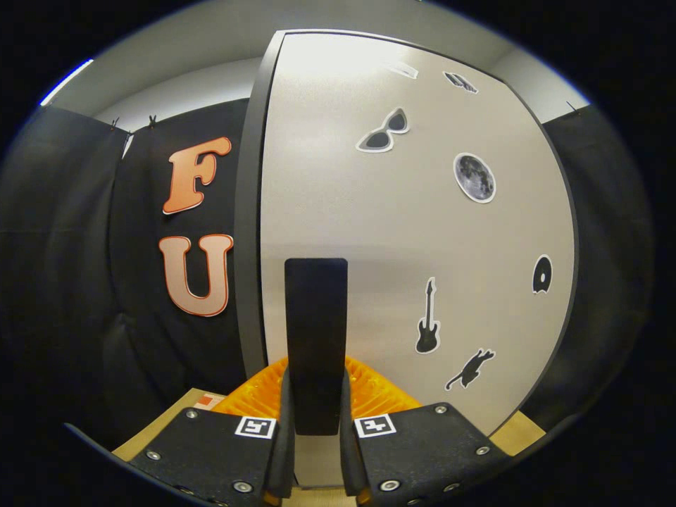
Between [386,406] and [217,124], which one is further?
[217,124]

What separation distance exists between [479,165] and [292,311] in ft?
0.609

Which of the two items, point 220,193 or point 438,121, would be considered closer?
point 438,121

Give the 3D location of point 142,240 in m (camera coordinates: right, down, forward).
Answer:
(-0.697, -0.065, 0.613)

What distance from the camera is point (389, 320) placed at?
0.476ft

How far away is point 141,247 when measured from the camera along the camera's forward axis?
2.007 ft

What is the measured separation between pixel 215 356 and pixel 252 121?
777mm

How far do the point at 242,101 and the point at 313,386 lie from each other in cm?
106.2

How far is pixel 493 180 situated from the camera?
0.150m

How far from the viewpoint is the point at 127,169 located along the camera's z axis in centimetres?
61.6

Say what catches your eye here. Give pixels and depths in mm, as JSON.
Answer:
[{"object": "guitar", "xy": [428, 320], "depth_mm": 147}, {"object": "black upright handle", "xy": [316, 316], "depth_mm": 105}, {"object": "shoe cabinet door", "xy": [391, 232], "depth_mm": 145}, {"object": "cat", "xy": [470, 370], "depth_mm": 151}, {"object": "moon", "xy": [475, 178], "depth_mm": 149}]

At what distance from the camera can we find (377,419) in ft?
0.202

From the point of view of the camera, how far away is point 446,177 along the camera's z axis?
147mm

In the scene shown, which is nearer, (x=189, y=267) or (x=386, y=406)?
(x=386, y=406)

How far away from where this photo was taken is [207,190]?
2.093 ft

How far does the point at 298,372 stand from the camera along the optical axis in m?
0.103

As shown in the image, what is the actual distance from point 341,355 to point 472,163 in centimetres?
18.2

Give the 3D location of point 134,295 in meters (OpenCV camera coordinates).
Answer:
(-0.745, 0.172, 0.596)
